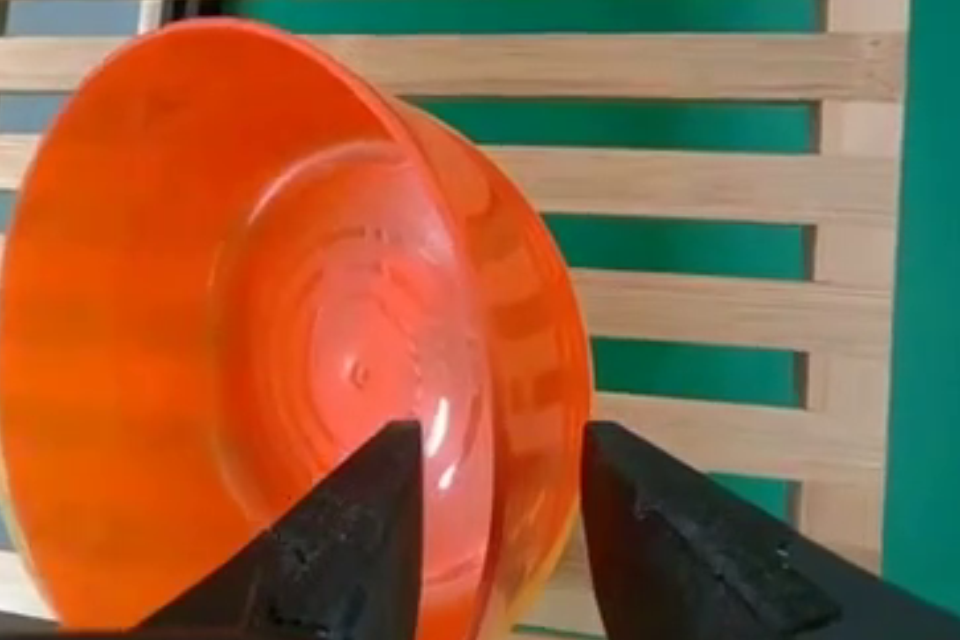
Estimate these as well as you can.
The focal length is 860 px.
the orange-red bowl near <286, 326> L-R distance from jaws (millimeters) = left 39
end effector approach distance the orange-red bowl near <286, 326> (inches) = 2.7
